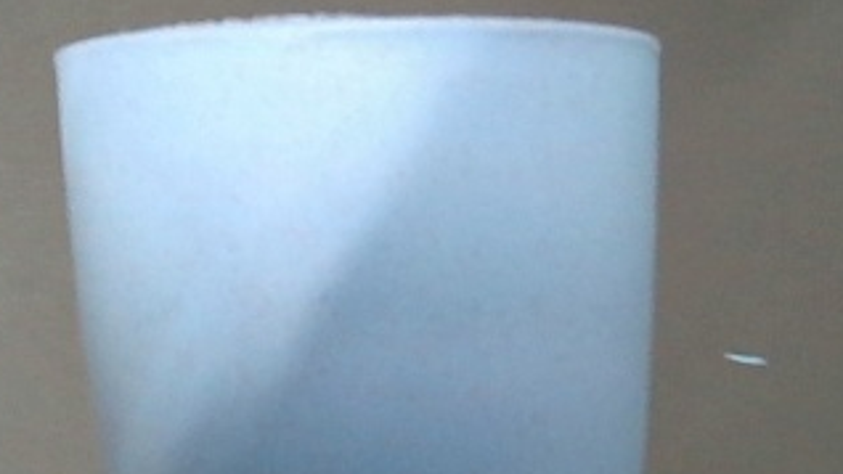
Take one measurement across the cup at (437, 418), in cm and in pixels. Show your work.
True span ~ 6.9 cm
Opposite edges: (99, 418), (645, 418)
Span in the image = 645 - 99 = 546 px
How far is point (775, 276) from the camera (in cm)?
41.4
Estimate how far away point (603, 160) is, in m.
0.115
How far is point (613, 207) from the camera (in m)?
0.119
